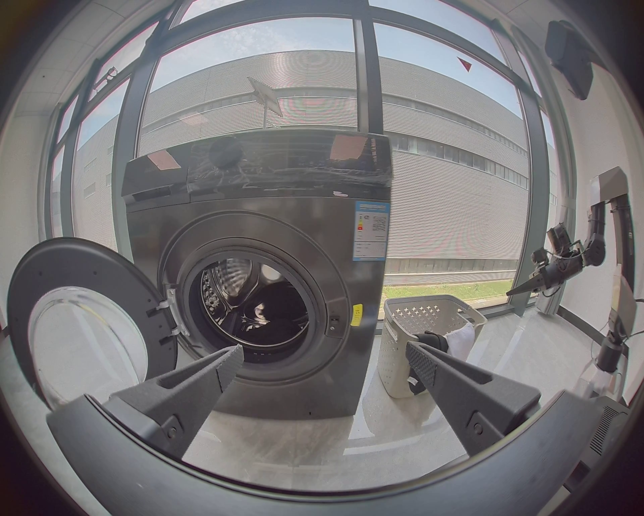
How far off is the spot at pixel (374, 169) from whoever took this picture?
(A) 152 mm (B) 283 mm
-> (B)
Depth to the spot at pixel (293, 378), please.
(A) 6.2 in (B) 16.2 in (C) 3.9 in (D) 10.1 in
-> (B)
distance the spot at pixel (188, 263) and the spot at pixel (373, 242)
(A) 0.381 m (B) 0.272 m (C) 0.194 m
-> (A)
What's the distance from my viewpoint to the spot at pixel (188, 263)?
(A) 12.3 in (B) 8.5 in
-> (A)
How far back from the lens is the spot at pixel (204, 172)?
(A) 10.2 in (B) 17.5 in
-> (A)
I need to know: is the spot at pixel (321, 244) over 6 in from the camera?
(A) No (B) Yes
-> (B)
